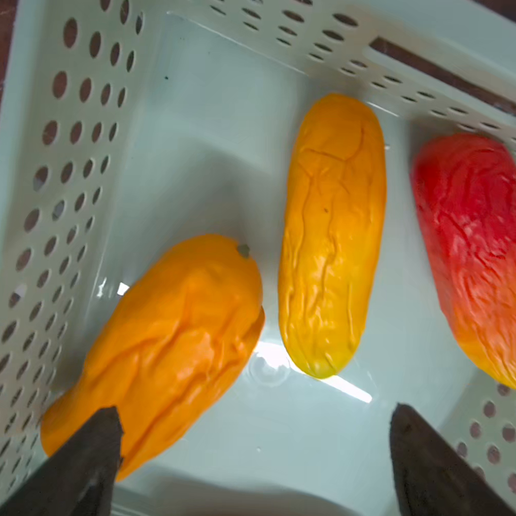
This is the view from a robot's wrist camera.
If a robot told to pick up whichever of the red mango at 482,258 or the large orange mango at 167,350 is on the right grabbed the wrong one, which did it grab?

the large orange mango

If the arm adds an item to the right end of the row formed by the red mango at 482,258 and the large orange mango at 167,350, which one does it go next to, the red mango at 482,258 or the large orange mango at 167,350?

the red mango

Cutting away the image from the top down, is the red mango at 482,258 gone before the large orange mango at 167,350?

yes

